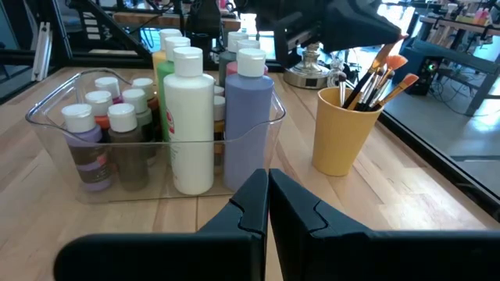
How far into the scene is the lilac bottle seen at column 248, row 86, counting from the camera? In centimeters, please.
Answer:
Roughly 24.2 centimeters from the viewpoint.
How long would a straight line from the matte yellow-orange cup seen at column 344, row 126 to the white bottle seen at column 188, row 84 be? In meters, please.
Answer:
About 0.188 meters, straight-line.
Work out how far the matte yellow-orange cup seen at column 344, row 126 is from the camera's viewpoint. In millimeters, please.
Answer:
Estimated at 302 millimeters.
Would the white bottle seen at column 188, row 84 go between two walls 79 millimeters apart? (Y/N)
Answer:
Y
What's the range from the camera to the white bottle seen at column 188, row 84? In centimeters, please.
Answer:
Roughly 22.9 centimeters.
